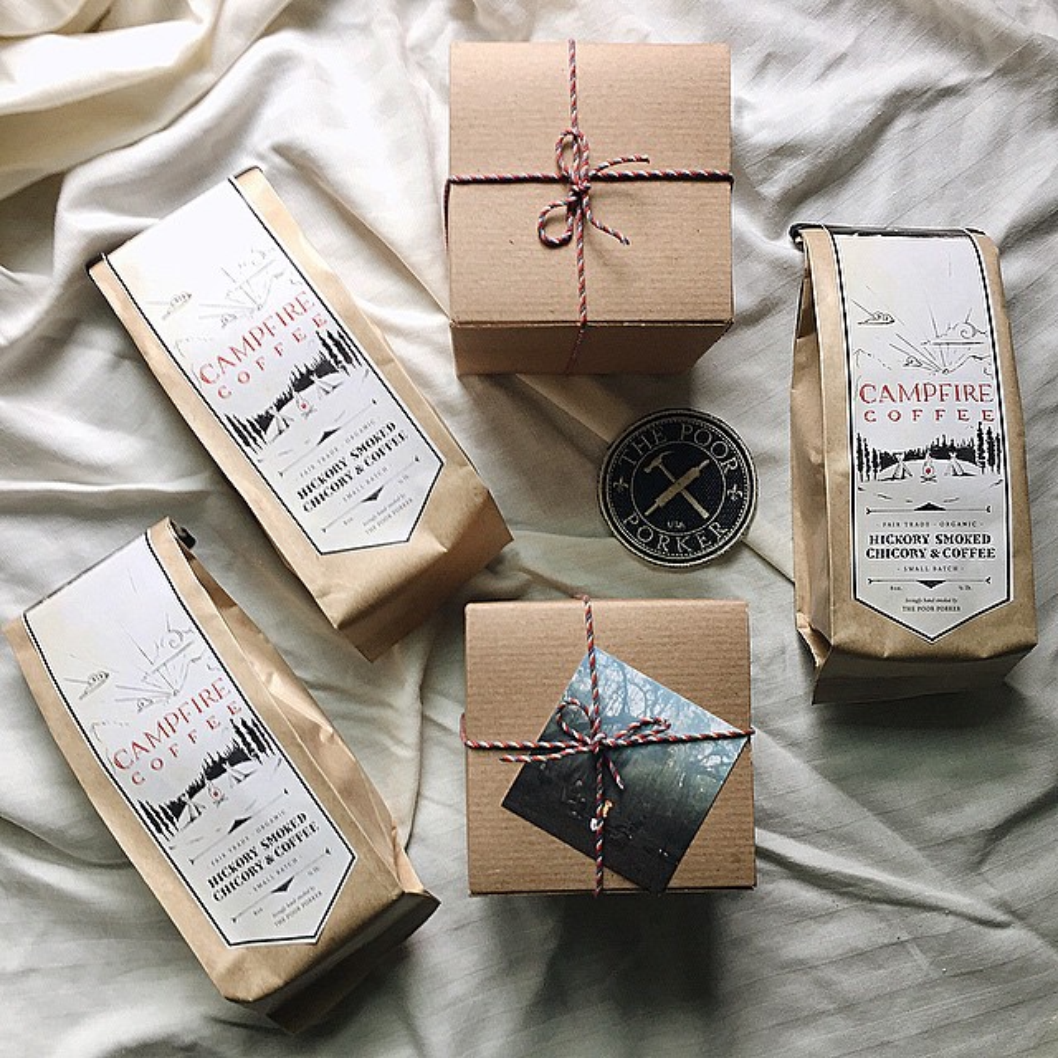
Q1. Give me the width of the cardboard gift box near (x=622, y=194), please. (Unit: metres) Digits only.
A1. 0.110

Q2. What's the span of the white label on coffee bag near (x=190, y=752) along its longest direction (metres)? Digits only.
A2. 0.166

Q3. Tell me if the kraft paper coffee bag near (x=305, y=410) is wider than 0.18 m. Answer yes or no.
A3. No.

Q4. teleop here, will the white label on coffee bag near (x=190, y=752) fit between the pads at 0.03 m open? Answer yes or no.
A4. No.

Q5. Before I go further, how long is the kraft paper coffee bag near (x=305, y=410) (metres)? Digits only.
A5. 0.187

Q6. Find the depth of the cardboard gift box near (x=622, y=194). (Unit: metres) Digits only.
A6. 0.750

